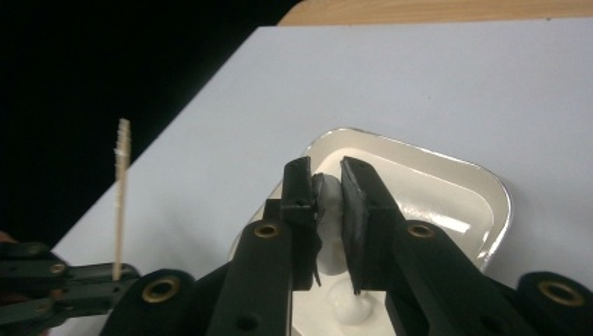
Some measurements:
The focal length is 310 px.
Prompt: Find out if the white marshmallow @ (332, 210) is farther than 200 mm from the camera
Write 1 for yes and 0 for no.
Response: 0

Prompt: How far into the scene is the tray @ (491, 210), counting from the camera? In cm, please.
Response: around 17.4 cm

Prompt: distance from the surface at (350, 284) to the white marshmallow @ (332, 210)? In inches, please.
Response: around 4.4 in

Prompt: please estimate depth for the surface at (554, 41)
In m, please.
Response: around 0.221 m

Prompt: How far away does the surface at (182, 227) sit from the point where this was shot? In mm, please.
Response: around 311 mm

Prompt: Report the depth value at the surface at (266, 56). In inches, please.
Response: around 17.3 in

